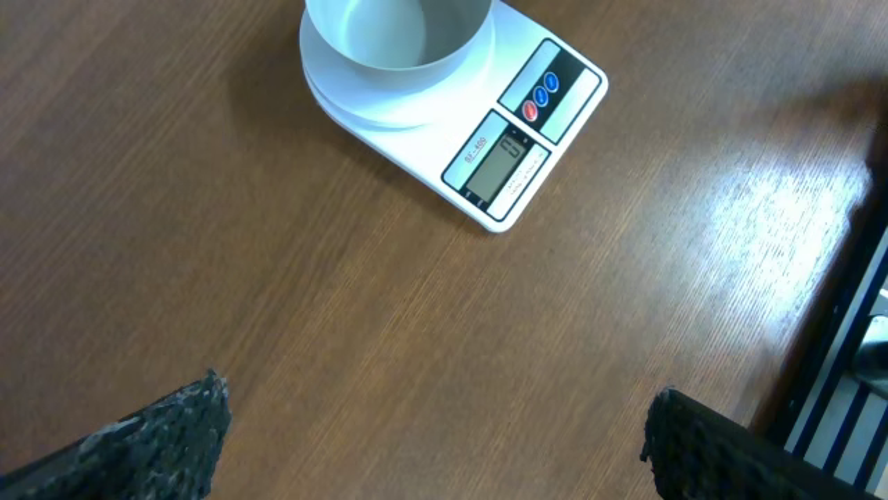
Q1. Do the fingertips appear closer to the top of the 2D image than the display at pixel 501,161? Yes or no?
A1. no

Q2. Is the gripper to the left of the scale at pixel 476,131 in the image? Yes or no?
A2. yes

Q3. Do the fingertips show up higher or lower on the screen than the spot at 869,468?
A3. higher

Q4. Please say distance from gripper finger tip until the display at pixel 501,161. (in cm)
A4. 25.8 cm

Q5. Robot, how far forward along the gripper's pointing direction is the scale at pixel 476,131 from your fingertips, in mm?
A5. 264 mm

